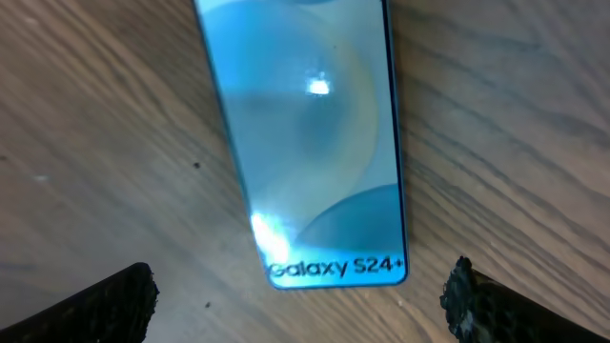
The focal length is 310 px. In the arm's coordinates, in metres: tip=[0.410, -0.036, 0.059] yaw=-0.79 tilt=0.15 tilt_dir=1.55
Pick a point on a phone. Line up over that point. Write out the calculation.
Phone: pixel (299, 51)
Spot straight below the gripper: (315, 205)
Offset right in the image ≈ -0.008 m
Offset up in the image ≈ 0.067 m
Image right, in the arm's axes = (cos(yaw), sin(yaw)) = (cos(-0.79), sin(-0.79)) = (0.704, -0.710)
Image up, in the arm's axes = (-sin(yaw), cos(yaw)) = (0.710, 0.704)
Move = offset right · image right + offset up · image up = -0.008 · (0.704, -0.710) + 0.067 · (0.710, 0.704) = (0.042, 0.053) m
Goal = tip + move = (0.410, -0.036) + (0.042, 0.053) = (0.452, 0.017) m
Distance to move = √(0.042² + 0.053²) = 0.068 m
Lined up before moving (within 0.02 m)? 0.068 ≥ 0.02, so no
